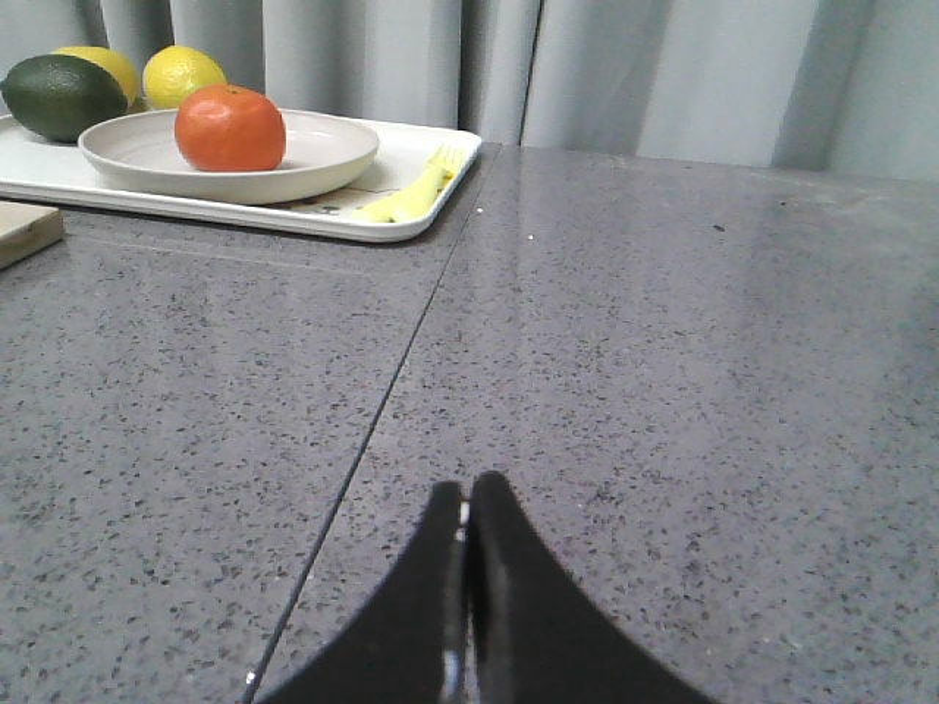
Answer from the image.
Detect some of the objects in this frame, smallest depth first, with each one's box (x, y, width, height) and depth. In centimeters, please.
1. yellow fork: [352, 145, 113, 78]; 46.1 cm
2. white tray: [0, 116, 481, 127]; 50.8 cm
3. white plate: [78, 110, 301, 94]; 53.6 cm
4. yellow lemon: [142, 45, 85, 64]; 59.7 cm
5. yellow lemon: [53, 45, 88, 61]; 62.3 cm

